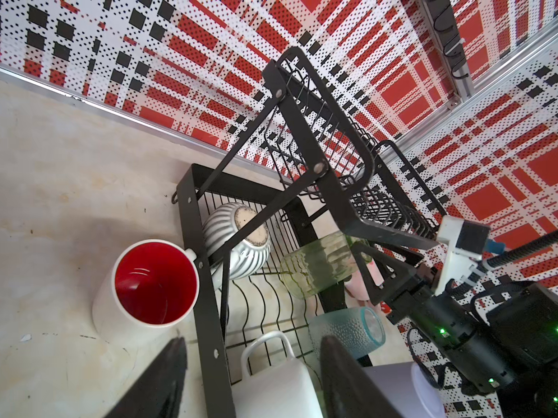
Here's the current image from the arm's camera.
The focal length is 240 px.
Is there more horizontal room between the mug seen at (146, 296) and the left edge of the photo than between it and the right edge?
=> no
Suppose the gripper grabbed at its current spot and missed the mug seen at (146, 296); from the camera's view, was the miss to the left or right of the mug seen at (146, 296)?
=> right
